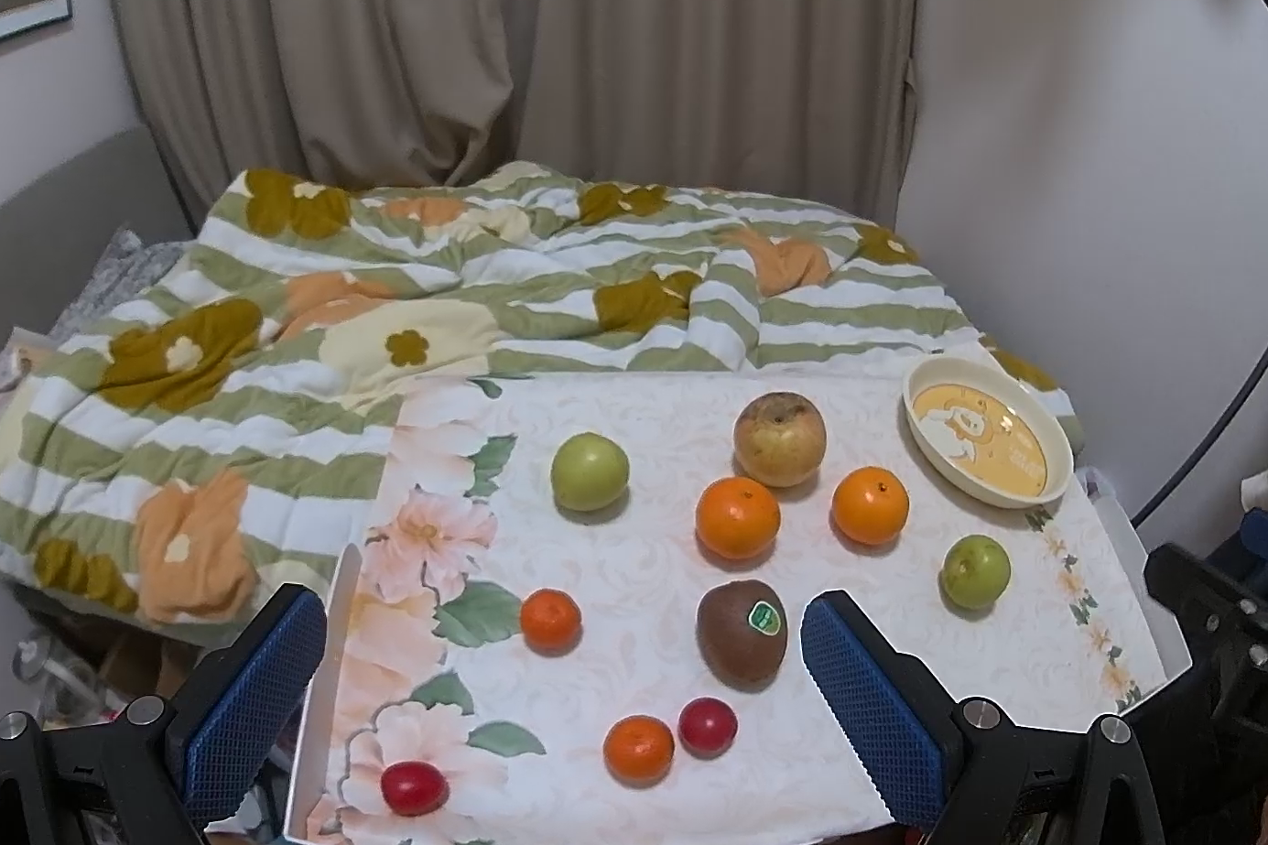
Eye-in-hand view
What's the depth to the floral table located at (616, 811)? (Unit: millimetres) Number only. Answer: 251
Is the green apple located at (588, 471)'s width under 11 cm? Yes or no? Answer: yes
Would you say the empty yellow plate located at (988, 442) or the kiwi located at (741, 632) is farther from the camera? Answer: empty yellow plate
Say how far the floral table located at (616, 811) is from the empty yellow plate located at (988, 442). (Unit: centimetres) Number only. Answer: 46.1
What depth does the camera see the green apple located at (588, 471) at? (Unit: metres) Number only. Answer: 0.376
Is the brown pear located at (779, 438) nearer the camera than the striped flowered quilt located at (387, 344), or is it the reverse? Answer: brown pear
